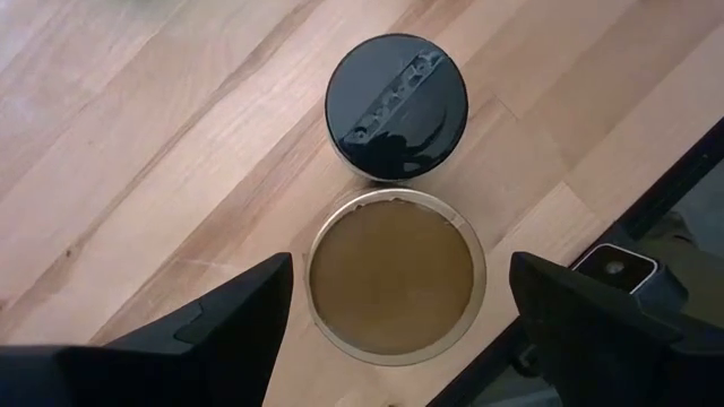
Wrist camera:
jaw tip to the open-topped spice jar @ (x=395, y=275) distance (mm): 12
